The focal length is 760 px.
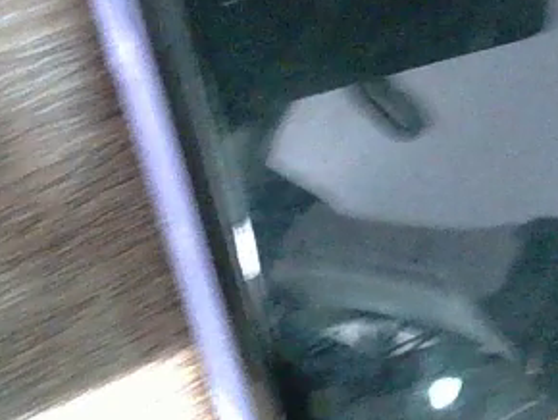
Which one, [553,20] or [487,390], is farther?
[487,390]

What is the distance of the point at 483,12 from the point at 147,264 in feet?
0.200

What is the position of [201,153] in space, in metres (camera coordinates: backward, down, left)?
(-0.097, -0.007, 0.010)

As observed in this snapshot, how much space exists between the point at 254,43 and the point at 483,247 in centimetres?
6.0

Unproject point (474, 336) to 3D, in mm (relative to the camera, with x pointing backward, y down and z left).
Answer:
(-139, 24, -37)

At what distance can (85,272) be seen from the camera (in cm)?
10.0

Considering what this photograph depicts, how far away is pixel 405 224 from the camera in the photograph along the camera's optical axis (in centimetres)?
11.9

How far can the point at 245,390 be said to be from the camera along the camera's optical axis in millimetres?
118

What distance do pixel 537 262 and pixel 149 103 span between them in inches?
3.35

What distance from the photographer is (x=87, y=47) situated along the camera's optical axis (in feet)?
0.295

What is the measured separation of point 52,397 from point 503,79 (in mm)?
82

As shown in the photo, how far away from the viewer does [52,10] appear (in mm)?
87

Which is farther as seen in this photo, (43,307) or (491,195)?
(491,195)

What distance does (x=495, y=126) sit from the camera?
0.121 meters

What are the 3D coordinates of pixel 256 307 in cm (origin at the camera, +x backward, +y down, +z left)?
(-11.0, 1.4, 0.3)

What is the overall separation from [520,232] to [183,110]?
0.234 ft

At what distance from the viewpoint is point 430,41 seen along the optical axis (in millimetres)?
107

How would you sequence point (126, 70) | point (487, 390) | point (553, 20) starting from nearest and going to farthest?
point (126, 70), point (553, 20), point (487, 390)

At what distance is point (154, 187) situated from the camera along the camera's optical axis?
10.0cm

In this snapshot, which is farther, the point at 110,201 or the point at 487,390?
the point at 487,390

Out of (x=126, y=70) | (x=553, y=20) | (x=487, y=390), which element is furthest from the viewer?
(x=487, y=390)

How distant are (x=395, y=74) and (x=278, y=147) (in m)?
0.020

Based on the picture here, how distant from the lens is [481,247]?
131 mm
